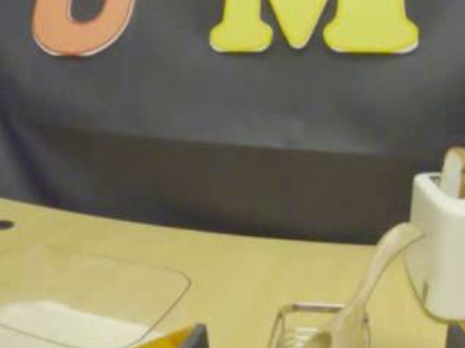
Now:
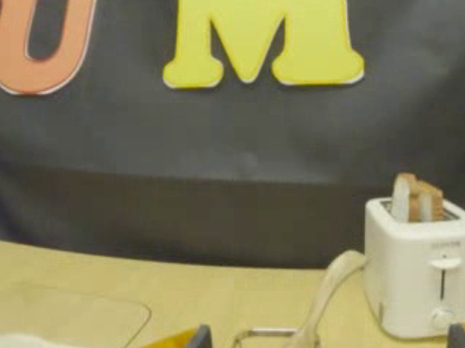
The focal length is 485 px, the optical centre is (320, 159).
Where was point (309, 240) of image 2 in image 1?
[356, 212]
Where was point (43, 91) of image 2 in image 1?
[85, 53]
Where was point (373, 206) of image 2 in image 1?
[422, 180]
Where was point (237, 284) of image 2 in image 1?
[279, 256]
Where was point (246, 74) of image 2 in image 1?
[296, 39]
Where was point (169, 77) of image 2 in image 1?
[216, 40]
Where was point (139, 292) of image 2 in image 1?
[175, 261]
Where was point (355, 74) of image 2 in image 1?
[409, 43]
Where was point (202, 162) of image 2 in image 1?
[247, 129]
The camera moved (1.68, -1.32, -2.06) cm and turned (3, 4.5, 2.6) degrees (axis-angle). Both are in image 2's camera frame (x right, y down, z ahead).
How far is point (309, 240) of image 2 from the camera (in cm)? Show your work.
Same point in image 1: (356, 212)
Lens distortion: too large to triangulate
Depth by eye ≈ 77.7 cm
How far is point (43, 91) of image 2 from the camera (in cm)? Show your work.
Same point in image 1: (85, 53)
Lens distortion: too large to triangulate
Depth by eye ≈ 84.7 cm
